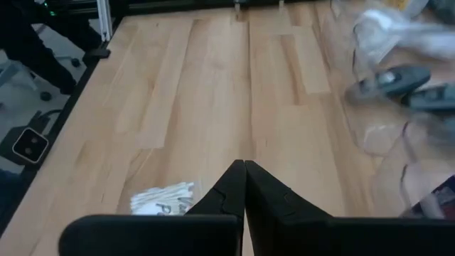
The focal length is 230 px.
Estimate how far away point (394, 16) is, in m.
0.406
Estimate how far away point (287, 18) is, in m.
0.527
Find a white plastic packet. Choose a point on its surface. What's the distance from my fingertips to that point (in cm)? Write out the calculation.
Where the fingertips would meet: at (248, 168), depth ≈ 10.9 cm
White plastic packet: at (169, 200), depth ≈ 28.7 cm
Forward = object depth - fingertip depth = 28.7 - 10.9 = 17.8 cm
Right of the fingertips ≈ -8.1 cm
Down from the fingertips ≈ 7.0 cm
Straight-line distance = √(forward² + right² + down²) = √(17.8² + (-8.1)² + 7.0²) = 20.8 cm
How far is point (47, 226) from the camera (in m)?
0.302
